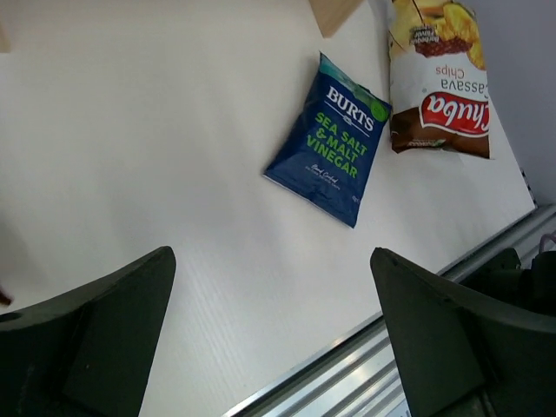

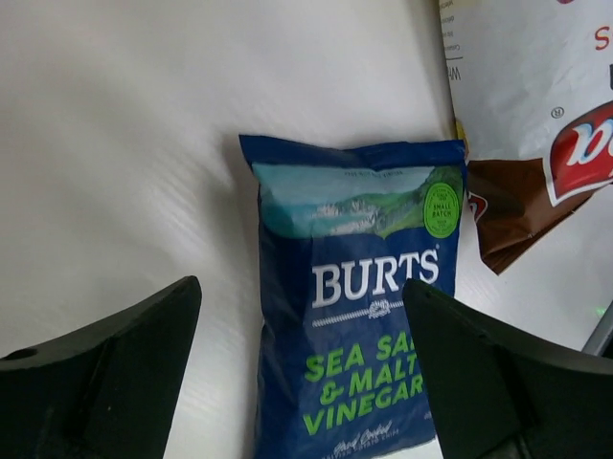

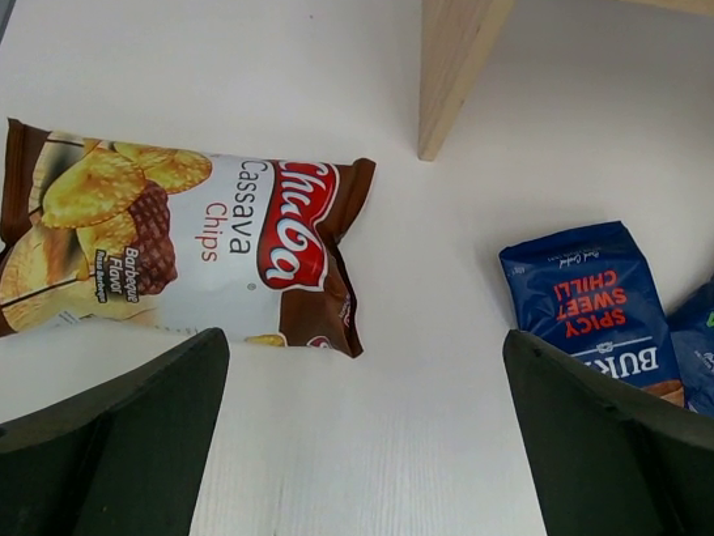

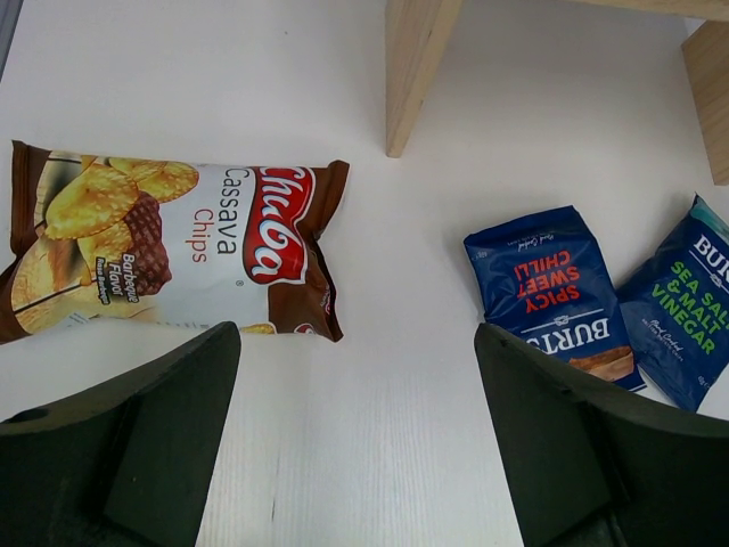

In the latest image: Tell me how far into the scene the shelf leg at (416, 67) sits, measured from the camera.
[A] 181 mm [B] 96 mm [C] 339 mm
[C]
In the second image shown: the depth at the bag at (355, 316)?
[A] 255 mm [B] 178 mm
[B]
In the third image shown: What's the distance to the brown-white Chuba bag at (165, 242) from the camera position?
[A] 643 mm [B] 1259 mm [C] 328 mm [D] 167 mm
[C]
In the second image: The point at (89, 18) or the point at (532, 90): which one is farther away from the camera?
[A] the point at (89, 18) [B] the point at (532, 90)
[B]
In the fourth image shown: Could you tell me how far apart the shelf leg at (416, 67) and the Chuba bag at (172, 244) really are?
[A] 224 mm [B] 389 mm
[A]
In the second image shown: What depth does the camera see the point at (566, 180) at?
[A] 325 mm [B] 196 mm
[B]
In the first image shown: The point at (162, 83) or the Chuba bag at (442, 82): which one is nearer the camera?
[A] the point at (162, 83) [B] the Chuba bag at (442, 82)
[A]
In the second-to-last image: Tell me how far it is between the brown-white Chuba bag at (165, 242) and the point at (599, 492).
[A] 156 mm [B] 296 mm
[B]
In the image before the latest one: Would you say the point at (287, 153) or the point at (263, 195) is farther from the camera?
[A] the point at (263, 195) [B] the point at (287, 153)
[B]
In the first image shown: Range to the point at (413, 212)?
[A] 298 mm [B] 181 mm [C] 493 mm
[C]
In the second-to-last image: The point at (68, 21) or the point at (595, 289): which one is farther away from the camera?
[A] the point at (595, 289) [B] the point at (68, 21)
[B]
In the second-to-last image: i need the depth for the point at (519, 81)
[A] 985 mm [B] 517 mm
[B]
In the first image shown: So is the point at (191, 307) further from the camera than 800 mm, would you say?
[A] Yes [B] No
[B]
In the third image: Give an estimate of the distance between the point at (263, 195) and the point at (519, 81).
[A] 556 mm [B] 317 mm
[B]
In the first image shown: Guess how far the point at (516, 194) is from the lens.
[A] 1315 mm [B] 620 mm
[B]
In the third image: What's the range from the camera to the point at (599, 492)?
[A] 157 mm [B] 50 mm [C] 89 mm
[C]
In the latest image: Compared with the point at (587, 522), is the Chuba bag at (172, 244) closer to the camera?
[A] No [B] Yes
[A]
